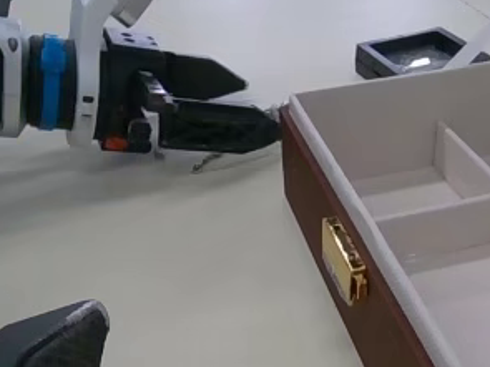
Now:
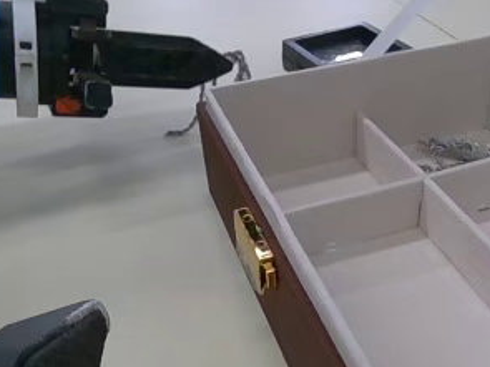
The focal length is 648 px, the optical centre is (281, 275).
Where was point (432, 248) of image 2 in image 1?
out of view
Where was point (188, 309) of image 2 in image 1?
[267, 313]
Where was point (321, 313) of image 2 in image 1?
[419, 329]
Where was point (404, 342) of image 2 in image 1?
[488, 360]
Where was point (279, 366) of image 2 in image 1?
out of view
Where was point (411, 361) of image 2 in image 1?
out of view
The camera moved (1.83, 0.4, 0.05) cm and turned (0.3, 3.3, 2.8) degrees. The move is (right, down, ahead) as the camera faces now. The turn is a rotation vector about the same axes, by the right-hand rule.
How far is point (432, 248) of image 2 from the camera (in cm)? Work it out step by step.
In image 1: out of view, so can't triangulate
Depth ≈ 28.1 cm
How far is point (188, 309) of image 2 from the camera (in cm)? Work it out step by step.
In image 1: (267, 313)
Lens distortion: small
With the camera's turn undone = (267, 313) rotated by (-0.3, -3.3, -2.8) degrees = (232, 318)
Parallax in x = 232 - 188 = 44 px
Pixels from centre = 232 - 281 = -49 px
Depth = (focal length * move right - pixels from centre * move ahead) / parallax = (648 * 1.83 - (-49) * 0.05) / 44 = (1185.84 - (-2.45)) / 44 = 1188.29 / 44 = 27.0 cm
